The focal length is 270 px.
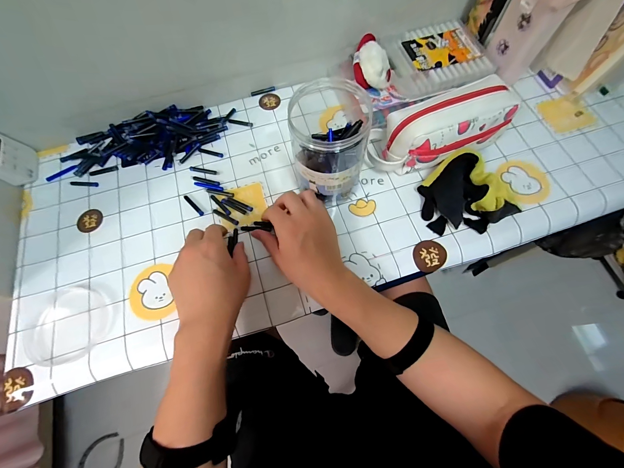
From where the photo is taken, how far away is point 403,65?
19.16 inches

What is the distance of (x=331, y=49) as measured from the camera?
518 mm

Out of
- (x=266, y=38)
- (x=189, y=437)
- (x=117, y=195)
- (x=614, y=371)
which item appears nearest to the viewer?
(x=189, y=437)

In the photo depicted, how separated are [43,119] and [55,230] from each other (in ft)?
0.753

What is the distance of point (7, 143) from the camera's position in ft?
1.509

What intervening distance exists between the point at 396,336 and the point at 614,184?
433 mm

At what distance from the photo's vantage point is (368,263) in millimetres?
398

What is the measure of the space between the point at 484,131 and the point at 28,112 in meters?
0.760

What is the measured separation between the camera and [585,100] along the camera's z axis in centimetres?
49.1

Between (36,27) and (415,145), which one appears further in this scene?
(36,27)

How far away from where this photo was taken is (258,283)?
15.33 inches

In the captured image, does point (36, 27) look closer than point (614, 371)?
Yes

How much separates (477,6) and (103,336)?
78.8cm

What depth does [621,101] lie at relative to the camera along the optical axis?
0.494 meters

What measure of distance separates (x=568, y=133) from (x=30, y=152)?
939 millimetres

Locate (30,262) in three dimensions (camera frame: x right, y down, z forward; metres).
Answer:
(-0.432, 0.044, 0.420)

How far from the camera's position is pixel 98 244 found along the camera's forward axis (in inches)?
16.70

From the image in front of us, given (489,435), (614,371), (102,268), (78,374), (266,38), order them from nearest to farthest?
(489,435)
(78,374)
(102,268)
(266,38)
(614,371)

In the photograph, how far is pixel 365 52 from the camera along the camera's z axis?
45.0 cm

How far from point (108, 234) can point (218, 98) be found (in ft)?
1.081

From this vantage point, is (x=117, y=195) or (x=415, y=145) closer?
(x=415, y=145)

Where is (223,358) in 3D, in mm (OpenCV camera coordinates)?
(-91, 128, 281)

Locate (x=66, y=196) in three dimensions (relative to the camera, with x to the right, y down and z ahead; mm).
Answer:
(-412, -63, 459)
